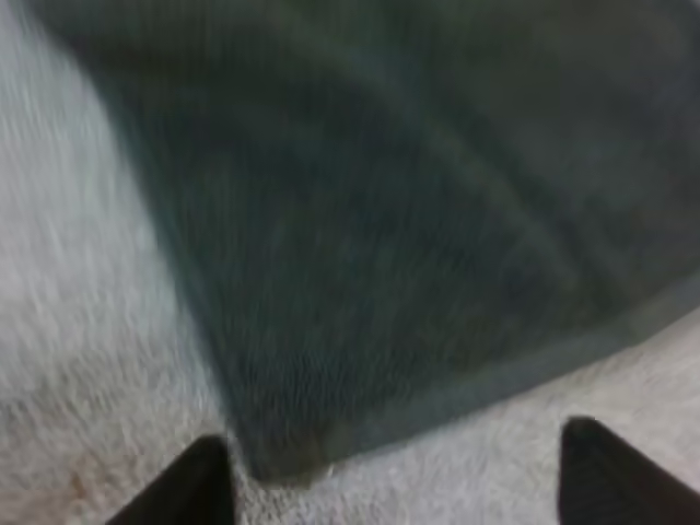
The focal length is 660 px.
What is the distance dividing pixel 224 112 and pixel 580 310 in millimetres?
136

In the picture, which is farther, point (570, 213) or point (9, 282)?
point (570, 213)

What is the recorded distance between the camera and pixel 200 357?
184 millimetres

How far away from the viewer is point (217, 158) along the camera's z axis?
203mm

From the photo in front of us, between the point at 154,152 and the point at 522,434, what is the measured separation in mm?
141

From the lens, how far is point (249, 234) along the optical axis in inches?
7.84

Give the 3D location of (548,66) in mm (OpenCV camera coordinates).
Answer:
(71, -81, 261)

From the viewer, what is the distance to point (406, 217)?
219 millimetres

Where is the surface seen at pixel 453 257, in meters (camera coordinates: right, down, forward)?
(0.029, -0.006, 0.221)

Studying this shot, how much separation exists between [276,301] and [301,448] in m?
0.043

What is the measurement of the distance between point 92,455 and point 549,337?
0.143 meters

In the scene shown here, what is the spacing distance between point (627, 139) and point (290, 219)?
0.477 feet

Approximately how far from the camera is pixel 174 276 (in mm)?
188

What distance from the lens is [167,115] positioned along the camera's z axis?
201 millimetres

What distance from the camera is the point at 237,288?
19.3 centimetres

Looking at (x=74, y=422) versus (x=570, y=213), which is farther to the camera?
(x=570, y=213)

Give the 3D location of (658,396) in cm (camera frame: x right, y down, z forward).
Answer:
(10.1, 4.2, 23.0)

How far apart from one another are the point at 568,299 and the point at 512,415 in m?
0.048

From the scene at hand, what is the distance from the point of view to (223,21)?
21.6cm

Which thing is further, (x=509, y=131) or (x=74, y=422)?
(x=509, y=131)

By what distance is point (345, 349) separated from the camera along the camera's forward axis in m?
0.198
